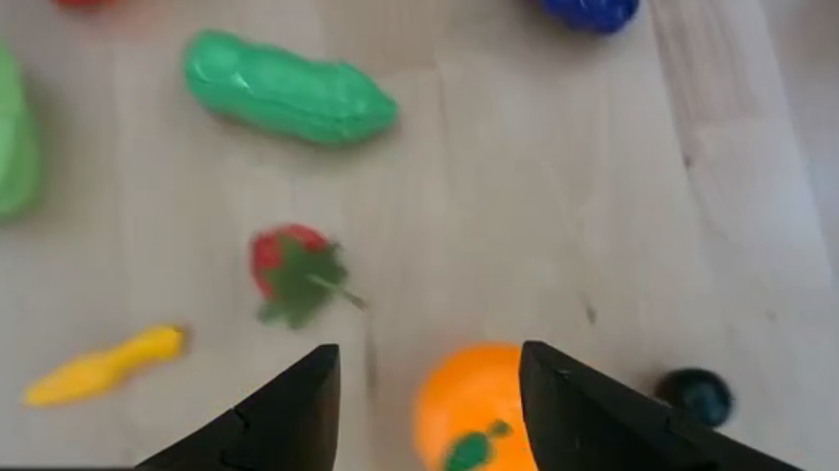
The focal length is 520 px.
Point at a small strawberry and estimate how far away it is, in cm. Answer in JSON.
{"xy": [299, 273], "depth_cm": 18.3}
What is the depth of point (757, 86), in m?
0.218
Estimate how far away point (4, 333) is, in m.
0.212
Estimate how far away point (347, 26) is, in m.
0.228
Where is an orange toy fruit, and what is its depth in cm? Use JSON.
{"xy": [471, 434], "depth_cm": 15.9}
